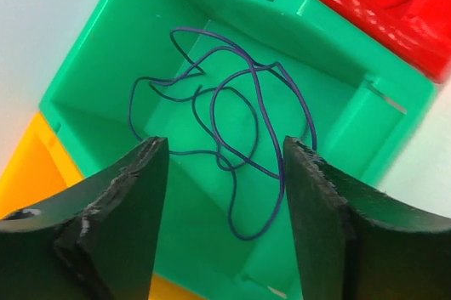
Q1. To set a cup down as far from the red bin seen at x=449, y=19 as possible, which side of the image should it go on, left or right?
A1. left

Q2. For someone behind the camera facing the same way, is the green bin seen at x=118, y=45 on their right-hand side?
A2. no

